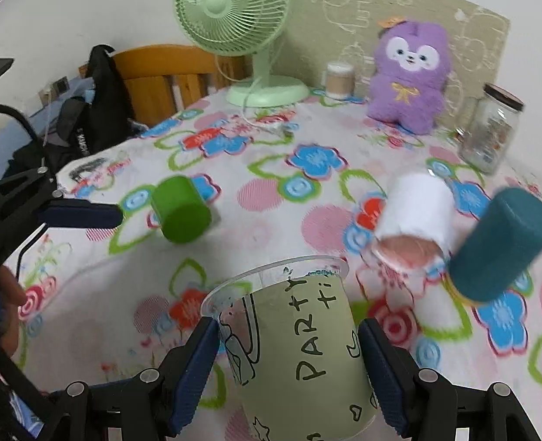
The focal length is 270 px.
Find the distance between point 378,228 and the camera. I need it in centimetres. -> 20.4 centimetres.
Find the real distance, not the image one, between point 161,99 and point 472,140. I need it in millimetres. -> 891 millimetres.
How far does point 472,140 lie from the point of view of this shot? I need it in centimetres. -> 31.8 centimetres.
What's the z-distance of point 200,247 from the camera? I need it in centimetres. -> 24.8 centimetres.
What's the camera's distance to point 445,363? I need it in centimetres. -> 15.3 centimetres.
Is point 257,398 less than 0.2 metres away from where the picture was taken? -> Yes.
